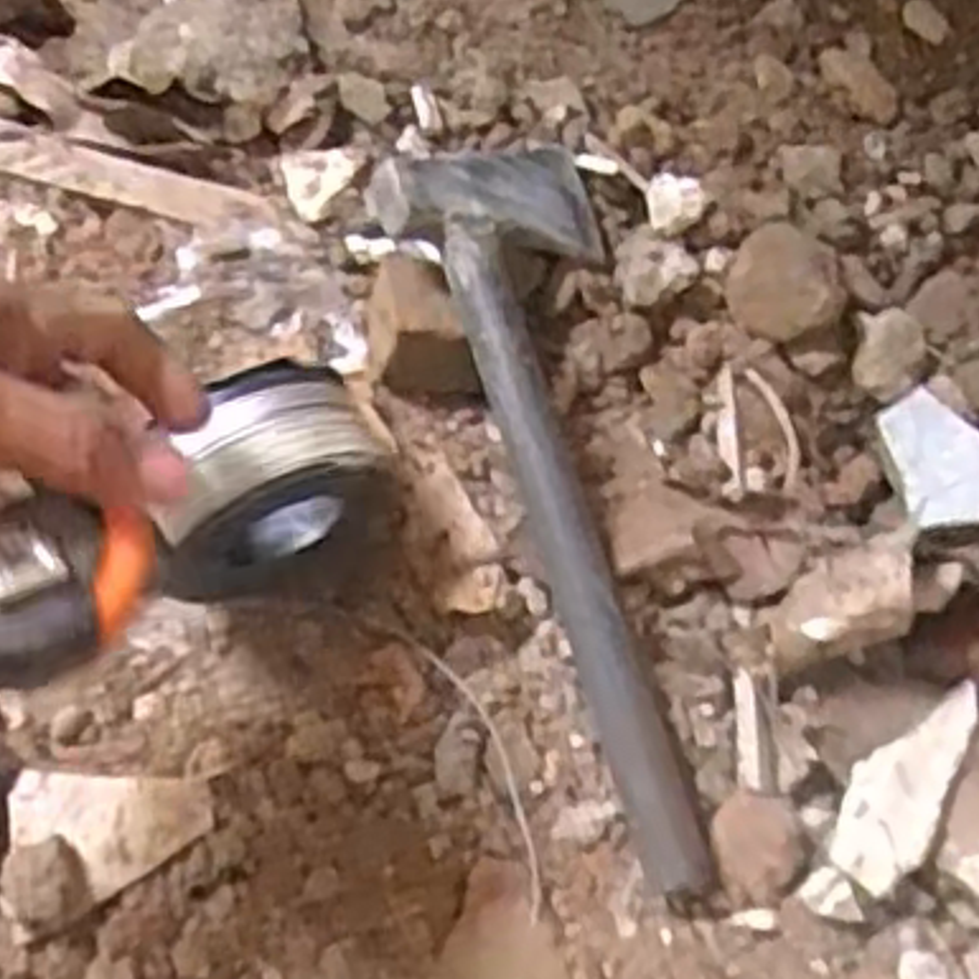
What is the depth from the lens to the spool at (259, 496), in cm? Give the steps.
Opposite edges: (270, 363), (270, 592)
Real size across the line of sight ≈ 7.9 cm
Size in the image = 592 − 363 = 229 px
Focal length ≈ 1440 px
Distance from the camera = focal length × real size / size in the image = 1440 × 7.9 / 229 = 49.7 cm
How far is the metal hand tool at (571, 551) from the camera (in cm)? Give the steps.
Opposite edges: (410, 154), (713, 892)
Real size across the line of sight ≈ 28.5 cm
Size in the image = √((713 − 410)² + (892 − 154)²) = 798 px
Distance from the camera = focal length × real size / size in the image = 1440 × 28.5 / 798 = 51.4 cm
